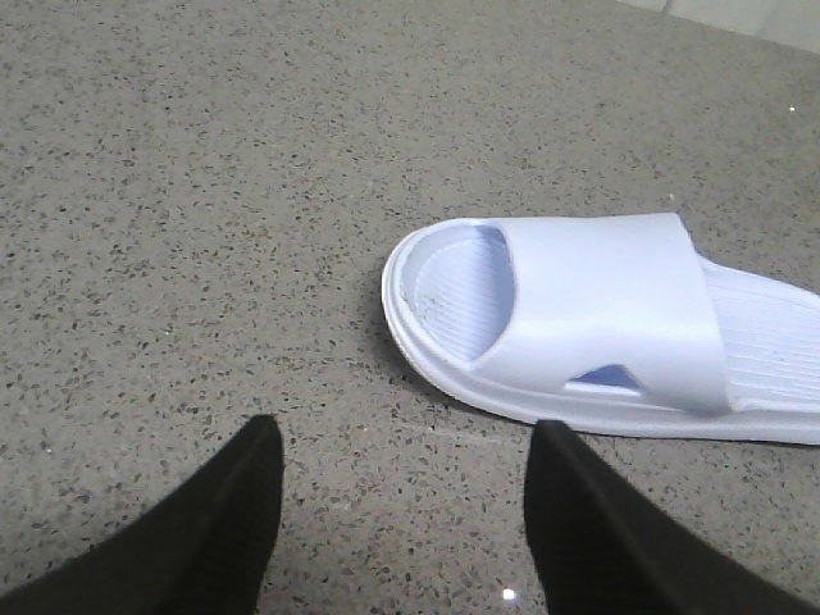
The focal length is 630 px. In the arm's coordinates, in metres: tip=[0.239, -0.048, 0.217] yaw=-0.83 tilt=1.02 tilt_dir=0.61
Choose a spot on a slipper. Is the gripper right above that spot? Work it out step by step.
Slipper: at (596, 326)
Where the gripper would land: (321, 589)
Error right in the picture: about 0.086 m
Error up in the picture: about 0.085 m
Picture right, in the arm's axes = (cos(yaw), sin(yaw)) = (cos(-0.83), sin(-0.83)) = (0.675, -0.738)
Picture up, in the arm's axes = (-sin(yaw), cos(yaw)) = (0.738, 0.675)
Move = error right * picture right + error up * picture up = 0.086 * (0.675, -0.738) + 0.085 * (0.738, 0.675) = (0.121, -0.006) m
Target = tip + move = (0.239, -0.048) + (0.121, -0.006) = (0.360, -0.054) m
Distance to move = sqrt(0.121^2 + (-0.006)^2) = 0.121 m
Lined up (within 0.02 m)? 0.121 >= 0.02, so no
